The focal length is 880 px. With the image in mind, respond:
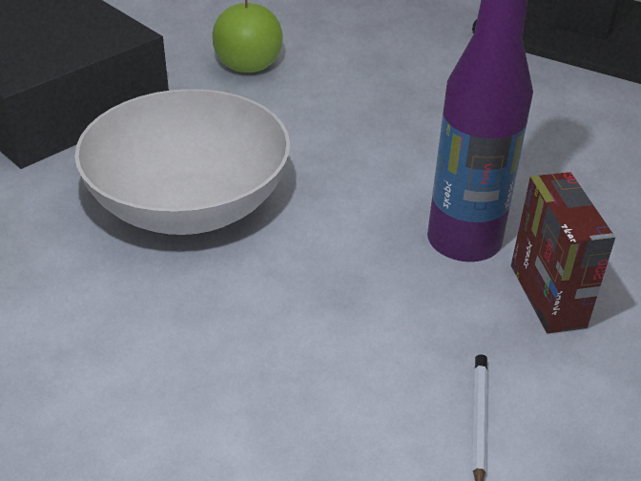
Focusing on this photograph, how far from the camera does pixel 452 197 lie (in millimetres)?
657

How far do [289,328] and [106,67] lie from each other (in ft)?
1.023

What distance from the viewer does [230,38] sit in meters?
0.859

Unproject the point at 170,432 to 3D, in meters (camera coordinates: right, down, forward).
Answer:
(-0.095, 0.122, 0.560)

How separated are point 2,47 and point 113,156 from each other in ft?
0.513

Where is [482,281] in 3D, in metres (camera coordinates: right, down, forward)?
(0.123, 0.031, 0.673)

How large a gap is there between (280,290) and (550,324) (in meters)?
0.196

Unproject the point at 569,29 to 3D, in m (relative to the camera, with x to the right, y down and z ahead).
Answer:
(0.270, -0.229, 0.961)

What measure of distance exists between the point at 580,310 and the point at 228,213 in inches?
10.34

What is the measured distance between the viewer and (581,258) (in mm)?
588

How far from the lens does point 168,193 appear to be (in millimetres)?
741

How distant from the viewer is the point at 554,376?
0.603 m

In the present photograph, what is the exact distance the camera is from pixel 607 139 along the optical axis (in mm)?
822

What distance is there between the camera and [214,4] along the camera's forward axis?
40.14 inches

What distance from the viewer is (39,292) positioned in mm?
654

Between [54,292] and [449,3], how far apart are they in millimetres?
602

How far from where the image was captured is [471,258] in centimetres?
68.7
